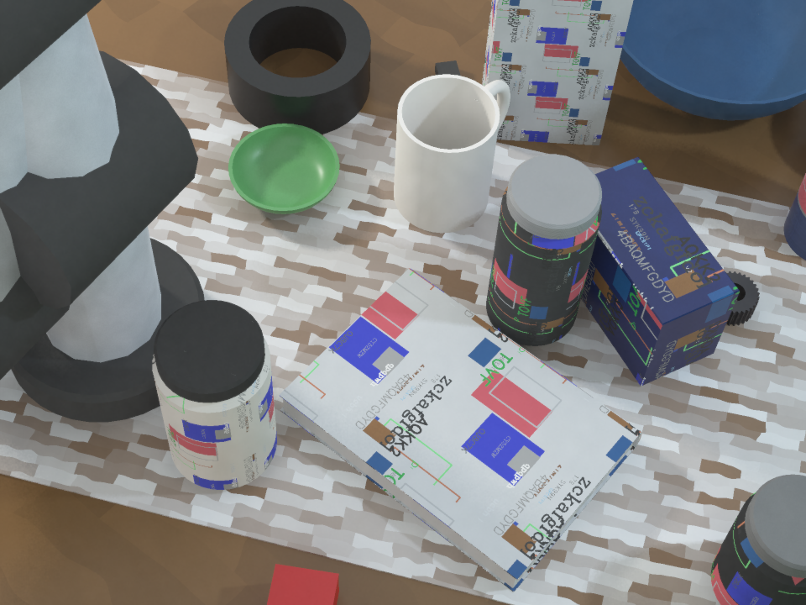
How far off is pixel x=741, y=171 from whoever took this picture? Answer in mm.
1119
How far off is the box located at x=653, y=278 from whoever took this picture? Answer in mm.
958
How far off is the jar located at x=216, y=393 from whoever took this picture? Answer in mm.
845
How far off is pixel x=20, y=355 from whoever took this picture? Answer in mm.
884
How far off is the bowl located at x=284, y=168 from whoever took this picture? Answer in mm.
1098
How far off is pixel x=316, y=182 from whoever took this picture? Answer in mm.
1091
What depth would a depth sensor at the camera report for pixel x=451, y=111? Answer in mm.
1064
